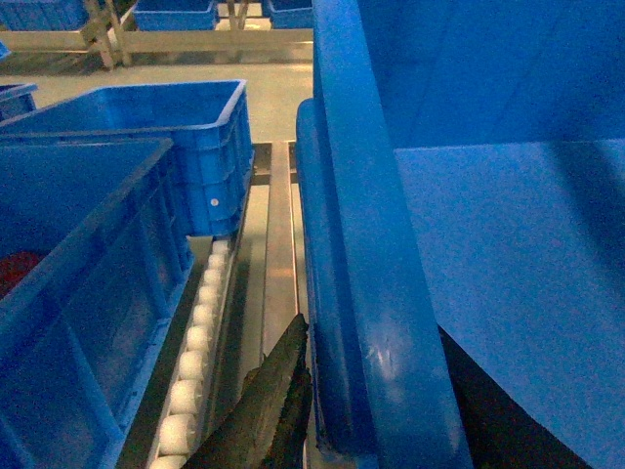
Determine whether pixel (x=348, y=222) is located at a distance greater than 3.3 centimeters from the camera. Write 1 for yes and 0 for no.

1

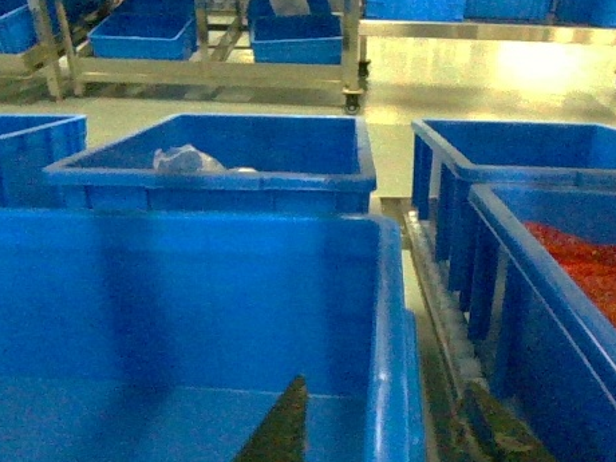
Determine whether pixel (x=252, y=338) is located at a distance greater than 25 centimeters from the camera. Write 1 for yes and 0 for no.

1

